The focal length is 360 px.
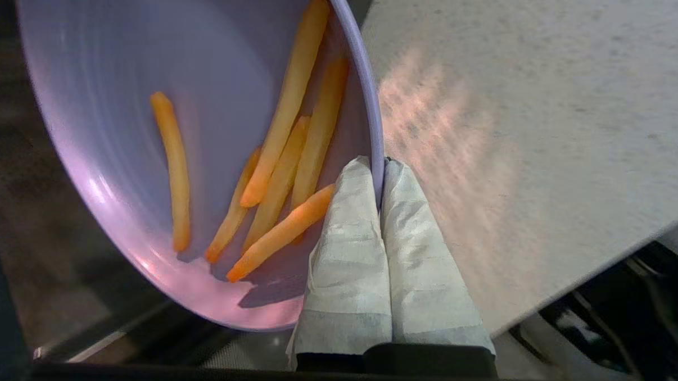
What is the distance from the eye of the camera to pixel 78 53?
190mm

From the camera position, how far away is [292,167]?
6.30 inches

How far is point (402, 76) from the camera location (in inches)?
12.14

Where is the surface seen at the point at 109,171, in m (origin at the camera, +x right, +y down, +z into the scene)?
(-0.140, -0.012, 0.221)

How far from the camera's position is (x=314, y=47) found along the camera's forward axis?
0.450ft

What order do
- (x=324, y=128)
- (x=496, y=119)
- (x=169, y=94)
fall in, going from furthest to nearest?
(x=496, y=119) > (x=169, y=94) > (x=324, y=128)

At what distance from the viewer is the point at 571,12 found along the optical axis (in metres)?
0.225

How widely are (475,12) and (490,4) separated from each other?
0.036 ft

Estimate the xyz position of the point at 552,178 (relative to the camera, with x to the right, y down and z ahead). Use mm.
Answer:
(160, -9, 268)

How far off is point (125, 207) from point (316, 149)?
14.8 cm

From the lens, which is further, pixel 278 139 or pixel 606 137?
pixel 606 137

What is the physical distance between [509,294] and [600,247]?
0.286 ft

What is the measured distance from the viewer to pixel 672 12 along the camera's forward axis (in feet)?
0.660

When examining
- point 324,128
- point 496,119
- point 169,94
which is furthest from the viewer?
point 496,119

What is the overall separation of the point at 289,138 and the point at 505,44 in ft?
0.617

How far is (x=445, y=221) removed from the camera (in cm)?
33.4

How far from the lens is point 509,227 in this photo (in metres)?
0.301

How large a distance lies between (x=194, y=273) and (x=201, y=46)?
12.9 cm

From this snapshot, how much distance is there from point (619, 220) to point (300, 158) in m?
0.237

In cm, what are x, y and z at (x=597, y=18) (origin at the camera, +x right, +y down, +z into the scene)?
(16.0, -10.6, 22.0)

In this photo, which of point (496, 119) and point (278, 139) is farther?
point (496, 119)

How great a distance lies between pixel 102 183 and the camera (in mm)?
220
